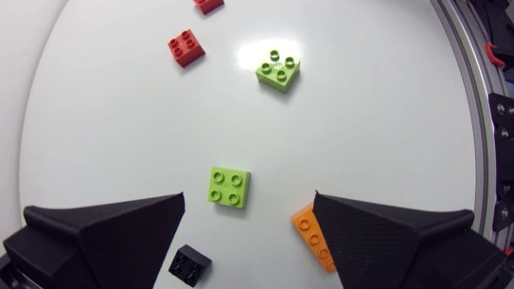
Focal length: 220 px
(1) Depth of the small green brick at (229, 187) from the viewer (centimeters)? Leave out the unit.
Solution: 17.9
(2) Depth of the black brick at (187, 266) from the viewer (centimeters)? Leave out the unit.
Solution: 17.5
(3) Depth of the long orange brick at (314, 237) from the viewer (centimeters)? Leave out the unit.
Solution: 15.9
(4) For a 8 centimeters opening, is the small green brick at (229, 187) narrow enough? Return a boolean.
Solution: true
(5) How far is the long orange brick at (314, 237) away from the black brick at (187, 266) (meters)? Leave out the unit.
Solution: 0.120
